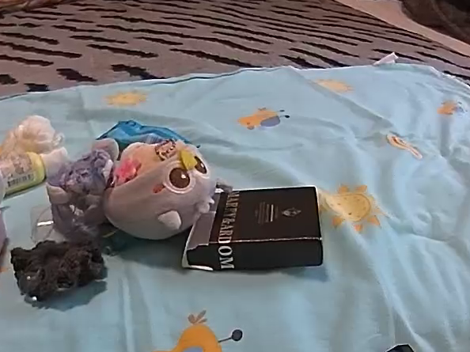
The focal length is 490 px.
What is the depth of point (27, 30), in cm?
114.6
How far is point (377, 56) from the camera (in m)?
0.83
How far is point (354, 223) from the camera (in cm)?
33.4
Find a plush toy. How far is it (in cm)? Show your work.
Position in the image: (158, 191)
Edges: (141, 239), (180, 140)
Apparent size = √((180 - 141)² + (239 - 140)²) = 106 px
True size ≈ 6.9 cm
Depth = focal length × true size / apparent size = 490 × 6.9 / 106 = 31.9 cm
